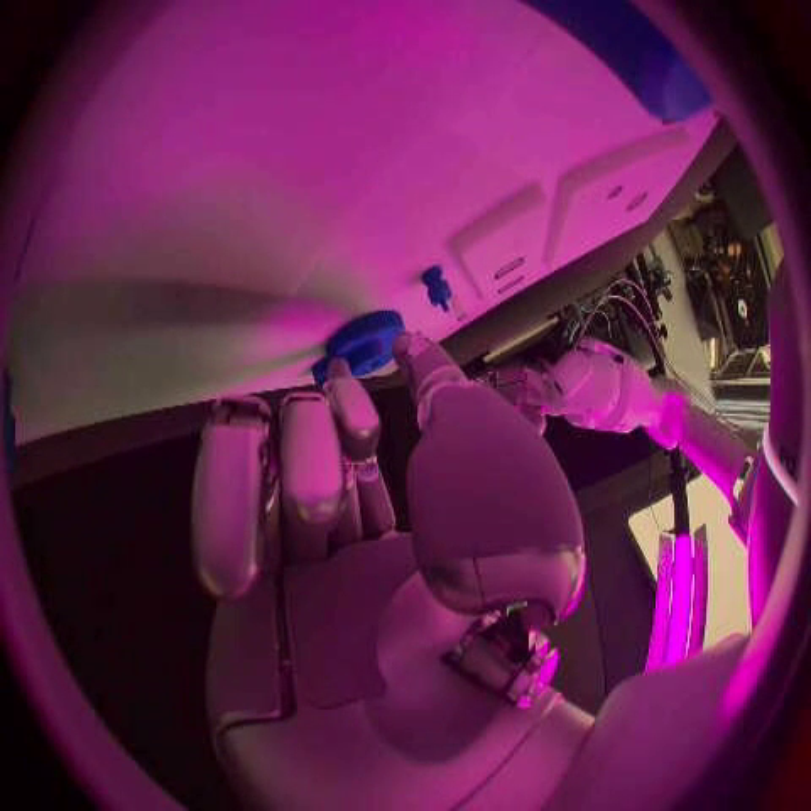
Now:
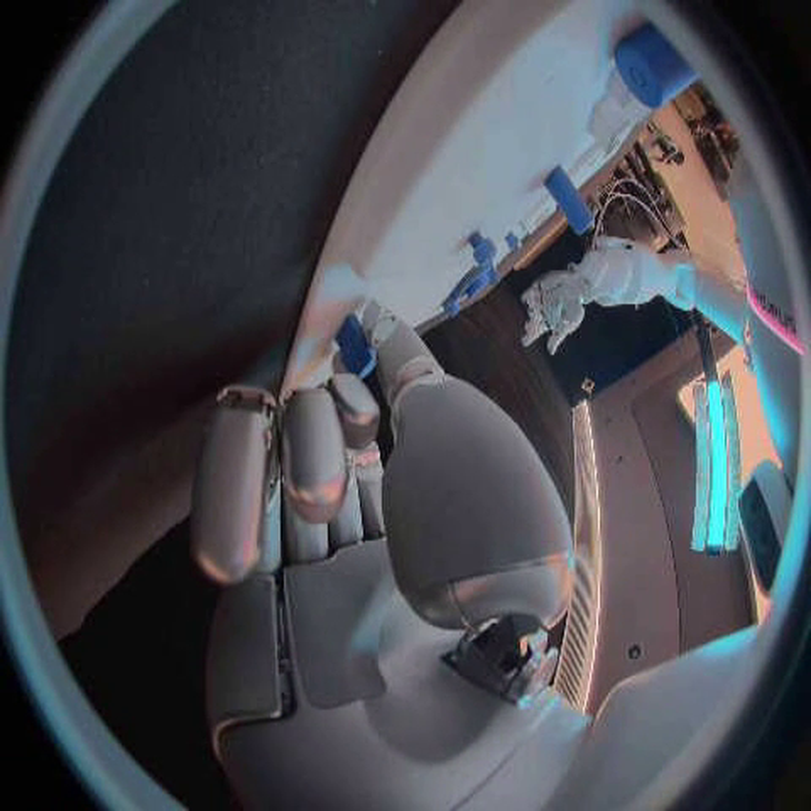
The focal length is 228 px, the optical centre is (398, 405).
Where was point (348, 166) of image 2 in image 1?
moved
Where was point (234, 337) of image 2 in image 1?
moved
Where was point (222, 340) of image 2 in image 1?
moved
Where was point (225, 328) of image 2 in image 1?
moved
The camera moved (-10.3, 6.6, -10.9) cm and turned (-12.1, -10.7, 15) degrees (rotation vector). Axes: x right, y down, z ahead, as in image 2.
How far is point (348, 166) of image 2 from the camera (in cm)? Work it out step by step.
In image 1: it moved, so can't triangulate
Depth by eye: about 5.2 cm
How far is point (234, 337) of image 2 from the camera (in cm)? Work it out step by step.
In image 1: it moved, so can't triangulate
Depth by eye: about 7.3 cm
